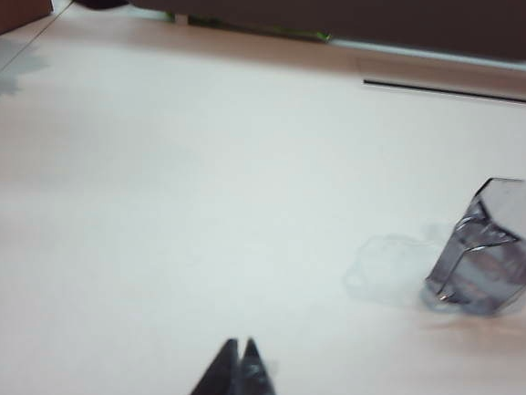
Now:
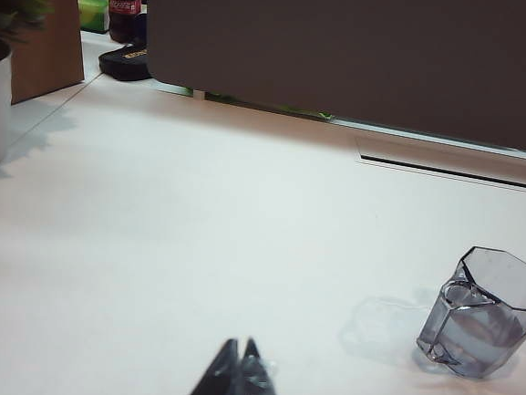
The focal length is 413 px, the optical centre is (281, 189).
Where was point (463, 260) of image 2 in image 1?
[478, 195]
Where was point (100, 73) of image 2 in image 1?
[71, 2]
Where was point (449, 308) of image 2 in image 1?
[464, 249]
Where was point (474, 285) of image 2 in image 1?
[490, 222]
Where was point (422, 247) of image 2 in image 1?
[430, 178]
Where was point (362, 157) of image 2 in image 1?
[365, 81]
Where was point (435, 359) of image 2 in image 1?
[445, 299]
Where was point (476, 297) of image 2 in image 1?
[492, 235]
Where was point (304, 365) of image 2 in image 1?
[308, 312]
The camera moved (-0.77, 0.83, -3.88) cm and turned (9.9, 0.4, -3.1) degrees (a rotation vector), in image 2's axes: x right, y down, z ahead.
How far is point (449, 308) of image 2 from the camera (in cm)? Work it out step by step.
Same point in image 1: (464, 249)
Lens distortion: small
Without the rotation = (464, 249) rotated by (-9.9, -0.4, 3.1) degrees = (463, 335)
Parallax in y = 335 − 308 = 27 px
Pixels from centre = 335 − 189 = 146 px
Depth = (focal length × move down − pixels from centre × move ahead) / parallax = (413 × 0.83 − 146 × (-3.88)) / 27 = (342.79 − (-566.48)) / 27 = 909.27 / 27 = 33.7 cm
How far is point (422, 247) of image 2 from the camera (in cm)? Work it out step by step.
Same point in image 1: (430, 178)
Lens distortion: small
Without the rotation = (430, 178) rotated by (-9.9, -0.4, 3.1) degrees = (427, 258)
Parallax in y = 258 − 247 = 11 px
Pixels from centre = 258 − 189 = 69 px
Depth = (focal length × move down − pixels from centre × move ahead) / parallax = (413 × 0.83 − 69 × (-3.88)) / 11 = (342.79 − (-267.72)) / 11 = 610.51 / 11 = 55.5 cm
